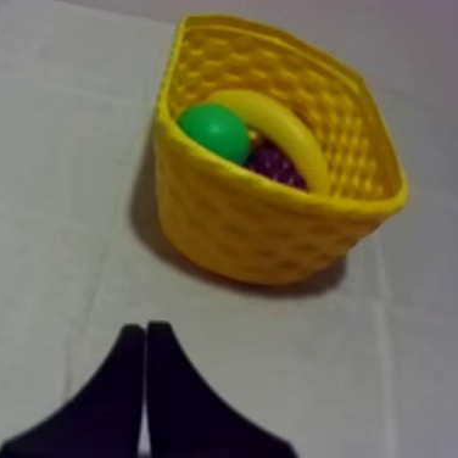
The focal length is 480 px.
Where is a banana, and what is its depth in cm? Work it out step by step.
Pixel: (279, 133)
Edge pixels: (233, 90), (328, 176)
Span in pixels = √((328 − 233)² + (176 − 90)²) = 128 px
Actual span ≈ 10.8 cm
Depth = focal length × actual span / span in pixels = 480 × 10.8 / 128 = 40.5 cm
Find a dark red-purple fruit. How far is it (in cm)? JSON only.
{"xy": [274, 162], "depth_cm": 36.3}
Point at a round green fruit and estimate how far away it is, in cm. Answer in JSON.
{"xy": [214, 133], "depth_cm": 33.6}
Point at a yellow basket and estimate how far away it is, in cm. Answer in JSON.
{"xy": [229, 233], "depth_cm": 28.5}
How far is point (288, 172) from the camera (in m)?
0.357
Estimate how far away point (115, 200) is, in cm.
35.5
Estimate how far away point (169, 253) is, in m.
0.334
